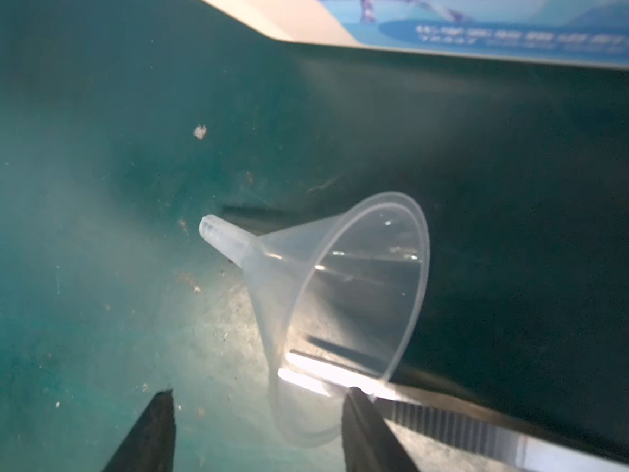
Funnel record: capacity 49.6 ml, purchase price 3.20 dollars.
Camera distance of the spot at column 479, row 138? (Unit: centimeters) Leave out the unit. 11.3
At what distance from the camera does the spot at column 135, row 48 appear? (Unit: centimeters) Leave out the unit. 15.3
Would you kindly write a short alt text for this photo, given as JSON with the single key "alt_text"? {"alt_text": "A clear funnel lying on its side on a scuffed dark green surface, with a metallic object beside it and the dark tips of a gripper at the bottom edge."}
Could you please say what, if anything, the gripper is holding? The gripper doesn't appear to be holding anything; its fingers are open.
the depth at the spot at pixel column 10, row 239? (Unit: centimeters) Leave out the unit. 20.0
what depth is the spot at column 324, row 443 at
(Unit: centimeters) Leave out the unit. 13.8
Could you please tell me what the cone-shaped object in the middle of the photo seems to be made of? It seems to be made of translucent plastic.
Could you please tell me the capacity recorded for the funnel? The funnel's recorded capacity is 49.6 ml.
